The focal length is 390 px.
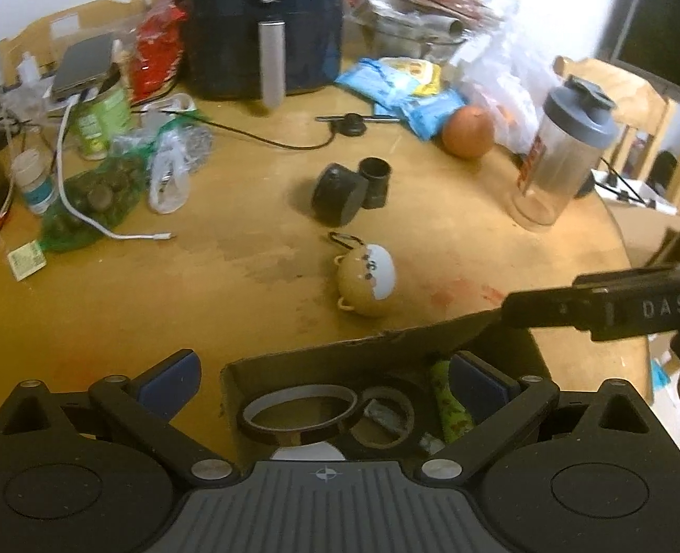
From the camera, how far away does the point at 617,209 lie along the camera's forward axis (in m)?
0.45

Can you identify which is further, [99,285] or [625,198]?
[625,198]

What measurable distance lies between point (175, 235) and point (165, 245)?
0.050ft

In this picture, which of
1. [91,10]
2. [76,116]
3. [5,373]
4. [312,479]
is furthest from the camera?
[91,10]

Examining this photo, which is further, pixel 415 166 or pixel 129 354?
pixel 415 166

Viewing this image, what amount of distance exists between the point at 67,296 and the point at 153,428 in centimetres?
32.5

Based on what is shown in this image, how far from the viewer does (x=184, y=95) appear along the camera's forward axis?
46.6cm

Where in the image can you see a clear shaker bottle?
(559, 152)

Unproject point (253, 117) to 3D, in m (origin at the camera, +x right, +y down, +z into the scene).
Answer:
(-0.117, -0.215, 0.487)

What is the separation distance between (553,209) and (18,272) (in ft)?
1.85

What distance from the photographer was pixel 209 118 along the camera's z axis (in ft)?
1.56

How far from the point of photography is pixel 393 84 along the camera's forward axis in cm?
49.7

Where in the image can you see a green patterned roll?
[452,408]

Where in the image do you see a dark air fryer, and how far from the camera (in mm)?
(266, 5), 393 mm

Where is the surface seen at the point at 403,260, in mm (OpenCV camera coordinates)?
(60, -15, 363)

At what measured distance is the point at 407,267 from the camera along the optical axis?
0.36 meters

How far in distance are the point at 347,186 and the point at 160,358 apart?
0.22 metres

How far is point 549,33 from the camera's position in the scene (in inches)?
25.56

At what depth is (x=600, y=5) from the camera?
569mm

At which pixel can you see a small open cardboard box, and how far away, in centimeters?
(381, 341), 25.6 centimeters

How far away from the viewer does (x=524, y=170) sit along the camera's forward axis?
0.37 meters

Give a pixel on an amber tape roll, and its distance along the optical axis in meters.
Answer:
[298, 413], 0.272 meters
